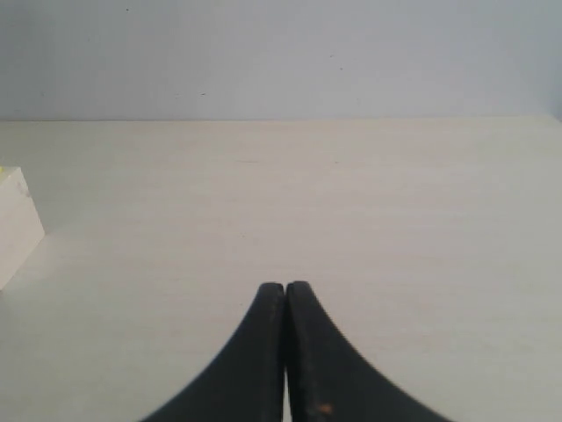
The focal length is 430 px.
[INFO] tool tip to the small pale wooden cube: 38 cm.
